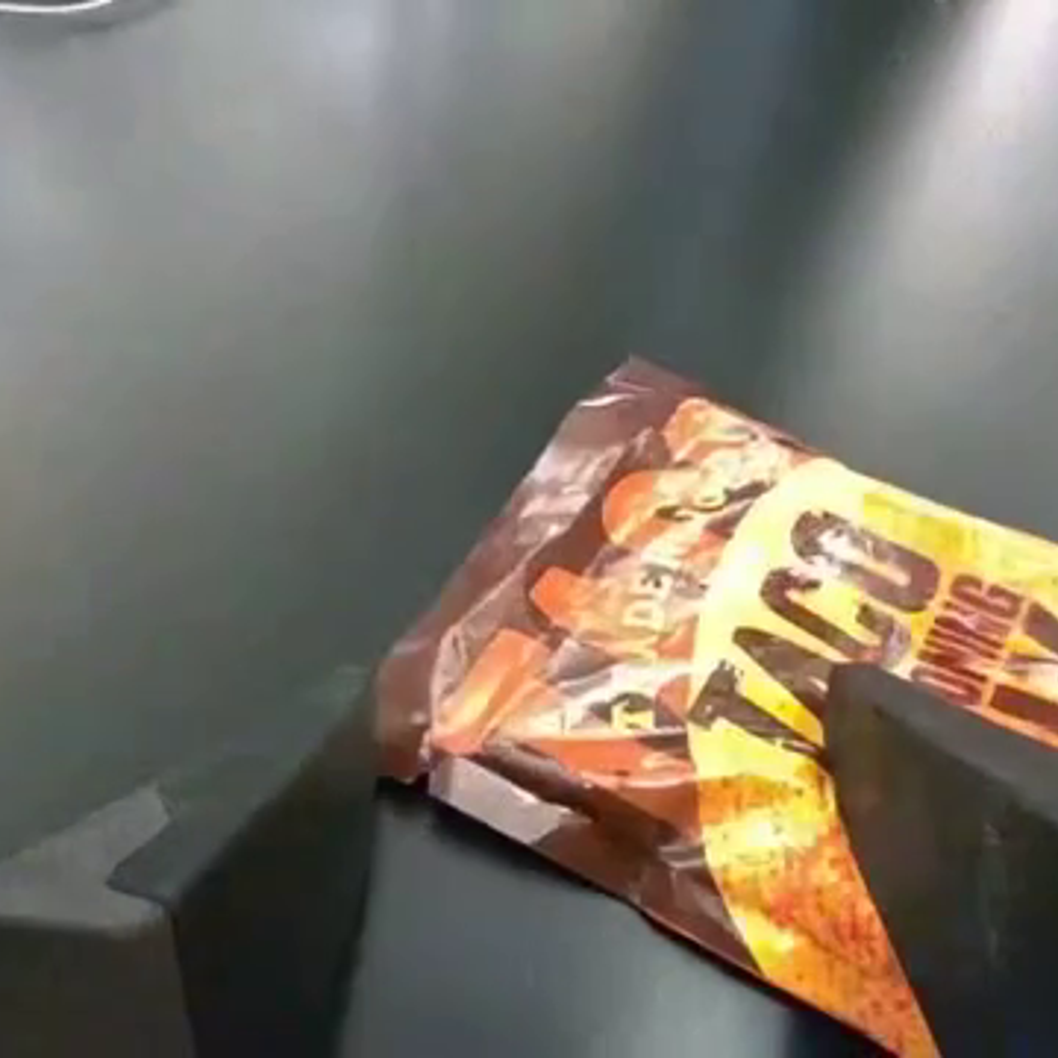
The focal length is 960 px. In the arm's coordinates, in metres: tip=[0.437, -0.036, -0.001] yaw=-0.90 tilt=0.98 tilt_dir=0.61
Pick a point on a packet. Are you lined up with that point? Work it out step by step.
Packet: at (697, 562)
Spot straight below the gripper: (607, 704)
Offset right in the image ≈ 0.011 m
Offset up in the image ≈ 0.018 m
Image right, in the arm's axes = (cos(yaw), sin(yaw)) = (cos(-0.90), sin(-0.90)) = (0.622, -0.783)
Image up, in the arm's axes = (-sin(yaw), cos(yaw)) = (0.783, 0.622)
Move = offset right × image right + offset up × image up = 0.011 × (0.622, -0.783) + 0.018 × (0.783, 0.622) = (0.021, 0.003) m
Target = tip + move = (0.437, -0.036) + (0.021, 0.003) = (0.458, -0.033) m
Distance to move = √(0.021² + 0.003²) = 0.021 m
Lined up (within 0.02 m)? 0.021 ≥ 0.02, so no
